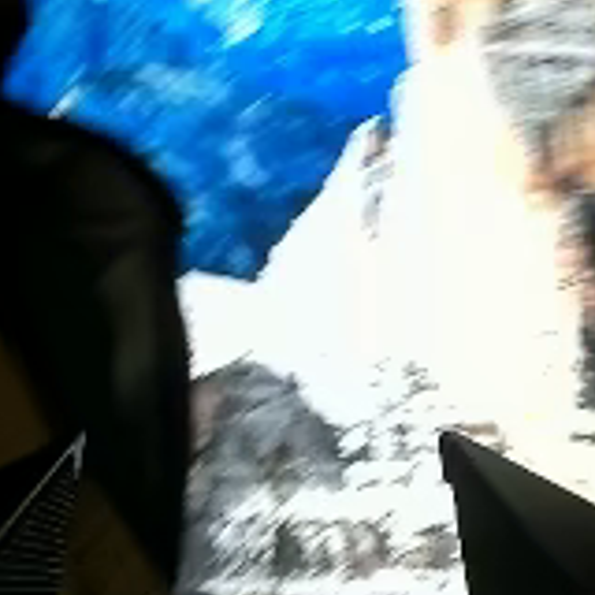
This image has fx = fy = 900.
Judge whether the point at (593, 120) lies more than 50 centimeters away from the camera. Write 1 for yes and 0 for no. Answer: 0
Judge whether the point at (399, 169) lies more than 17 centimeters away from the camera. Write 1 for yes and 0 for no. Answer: 1
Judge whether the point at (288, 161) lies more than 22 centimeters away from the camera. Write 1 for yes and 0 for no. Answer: 1
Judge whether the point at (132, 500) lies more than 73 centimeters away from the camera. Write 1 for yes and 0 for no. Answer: 0
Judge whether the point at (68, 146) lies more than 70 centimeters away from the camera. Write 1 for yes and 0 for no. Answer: 0
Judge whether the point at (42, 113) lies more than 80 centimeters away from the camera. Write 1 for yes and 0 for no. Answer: 0
